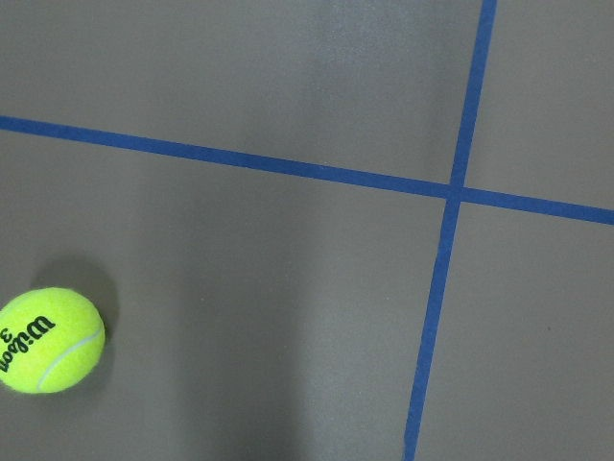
- How far would I have to move to get from the fuzzy yellow tennis ball at (49, 341) to the spot at (461, 350) in a straight line? Answer in a sentence.
- The actual distance between the fuzzy yellow tennis ball at (49, 341) and the spot at (461, 350) is close to 10.8 inches.
- From the camera's point of view, which is nearer: the spot at (366, 144) or the fuzzy yellow tennis ball at (49, 341)? Answer in a sentence.
- Looking at the spot at (366, 144) and the fuzzy yellow tennis ball at (49, 341), what sits nearer the lens is the fuzzy yellow tennis ball at (49, 341).
- What's the distance from my viewpoint to the spot at (285, 117)? Answer in a sentence.
- The range from the camera to the spot at (285, 117) is 12.5 inches.
